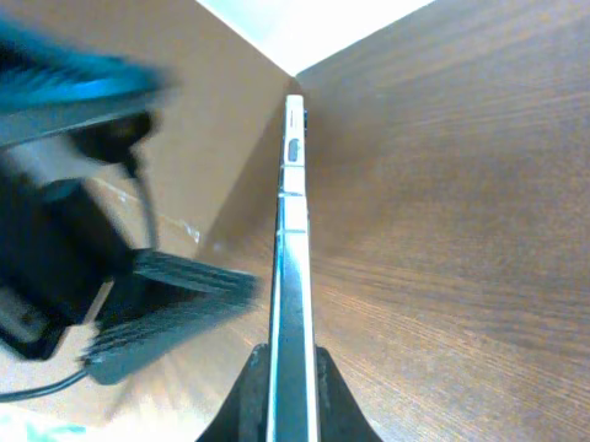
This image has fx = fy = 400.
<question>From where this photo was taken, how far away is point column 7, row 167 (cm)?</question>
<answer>15.6</answer>
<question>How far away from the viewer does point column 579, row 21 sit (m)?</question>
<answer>0.338</answer>
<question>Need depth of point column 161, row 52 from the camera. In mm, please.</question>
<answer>780</answer>
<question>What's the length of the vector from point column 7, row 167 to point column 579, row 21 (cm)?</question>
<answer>42.9</answer>
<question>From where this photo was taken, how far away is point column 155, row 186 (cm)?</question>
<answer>78.5</answer>
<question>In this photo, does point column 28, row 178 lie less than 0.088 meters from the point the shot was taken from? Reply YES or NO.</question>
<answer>NO</answer>
